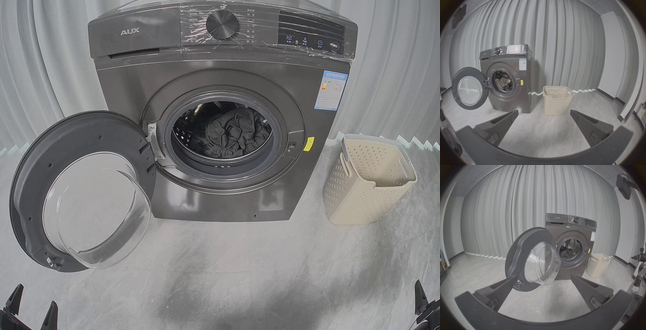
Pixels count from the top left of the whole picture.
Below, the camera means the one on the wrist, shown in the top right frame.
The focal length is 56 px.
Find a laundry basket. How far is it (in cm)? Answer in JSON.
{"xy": [557, 100], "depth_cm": 61.4}
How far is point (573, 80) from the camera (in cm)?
122.3
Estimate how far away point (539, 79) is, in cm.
110.9
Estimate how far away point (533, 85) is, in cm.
116.1
